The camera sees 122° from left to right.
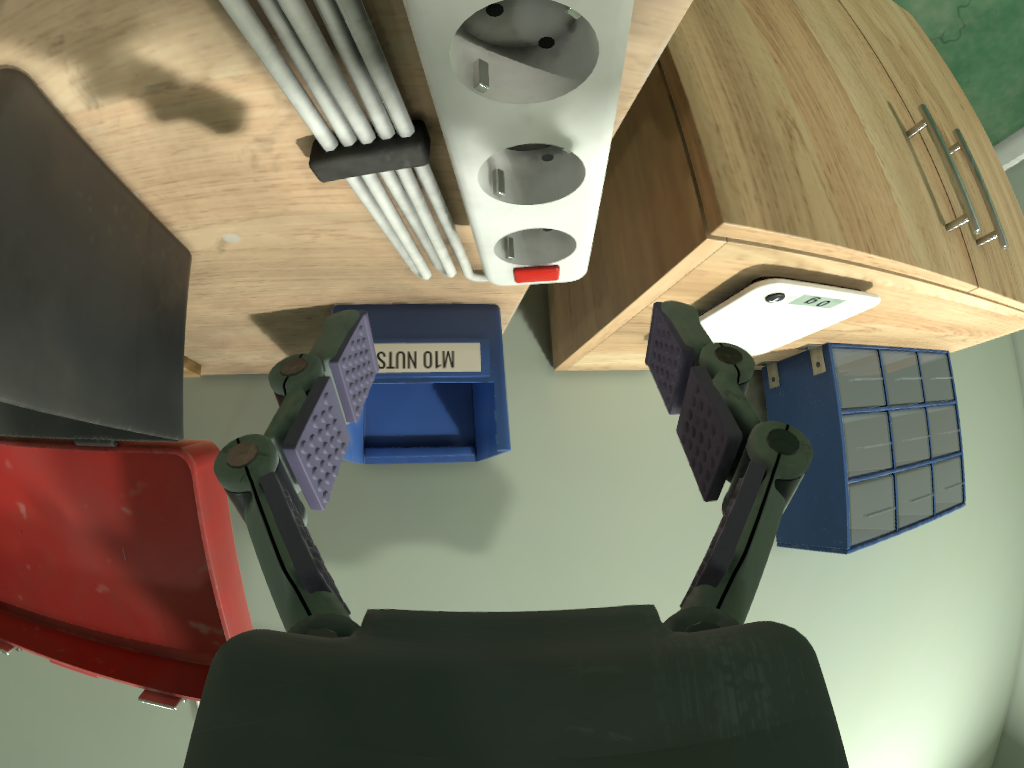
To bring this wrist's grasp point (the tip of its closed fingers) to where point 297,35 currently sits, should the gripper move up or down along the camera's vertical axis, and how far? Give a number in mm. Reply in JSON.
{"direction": "up", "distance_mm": 105}

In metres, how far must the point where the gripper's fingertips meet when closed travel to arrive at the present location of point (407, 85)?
0.11

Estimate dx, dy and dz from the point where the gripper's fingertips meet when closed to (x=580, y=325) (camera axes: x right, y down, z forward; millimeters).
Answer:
(81, -59, 421)

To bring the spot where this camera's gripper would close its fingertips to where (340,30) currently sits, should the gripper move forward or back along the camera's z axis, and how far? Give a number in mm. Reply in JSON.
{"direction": "back", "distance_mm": 22}

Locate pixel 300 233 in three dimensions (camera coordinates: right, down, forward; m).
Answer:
(-0.128, -0.091, 0.261)

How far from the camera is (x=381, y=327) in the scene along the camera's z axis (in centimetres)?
38.0

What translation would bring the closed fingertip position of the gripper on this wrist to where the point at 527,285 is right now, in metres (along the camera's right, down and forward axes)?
(0.013, -0.067, 0.230)

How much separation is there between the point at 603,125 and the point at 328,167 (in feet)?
0.38

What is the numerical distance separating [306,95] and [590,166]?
10.9cm

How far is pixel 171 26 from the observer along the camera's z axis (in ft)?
0.33

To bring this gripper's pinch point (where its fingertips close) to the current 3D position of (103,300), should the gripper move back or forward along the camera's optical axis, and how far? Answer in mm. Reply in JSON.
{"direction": "forward", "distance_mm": 26}

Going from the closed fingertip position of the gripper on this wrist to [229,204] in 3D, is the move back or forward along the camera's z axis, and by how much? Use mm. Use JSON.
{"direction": "forward", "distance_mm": 78}

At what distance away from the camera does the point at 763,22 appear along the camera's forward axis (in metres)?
0.36

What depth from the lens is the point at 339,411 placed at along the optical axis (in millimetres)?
119

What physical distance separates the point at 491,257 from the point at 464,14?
13.8 cm

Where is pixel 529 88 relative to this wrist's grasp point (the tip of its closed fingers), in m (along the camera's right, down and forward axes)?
(0.006, -0.078, -0.015)

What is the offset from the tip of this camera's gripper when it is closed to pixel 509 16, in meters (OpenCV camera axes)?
(0.000, -0.101, -0.024)

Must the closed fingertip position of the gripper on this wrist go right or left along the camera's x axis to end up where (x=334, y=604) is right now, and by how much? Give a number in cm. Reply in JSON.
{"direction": "left", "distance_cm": 3.0}

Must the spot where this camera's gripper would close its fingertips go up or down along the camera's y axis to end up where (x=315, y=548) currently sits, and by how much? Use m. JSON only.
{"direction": "down", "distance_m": 0.043}

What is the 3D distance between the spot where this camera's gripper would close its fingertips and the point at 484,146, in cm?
6.8
